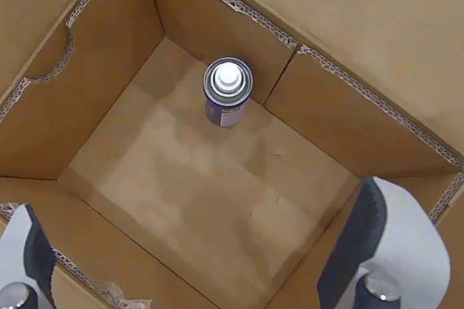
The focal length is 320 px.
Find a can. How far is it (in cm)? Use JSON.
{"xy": [226, 91], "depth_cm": 27.9}
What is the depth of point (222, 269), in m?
0.37
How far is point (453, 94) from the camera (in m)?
0.20
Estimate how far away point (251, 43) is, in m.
0.27
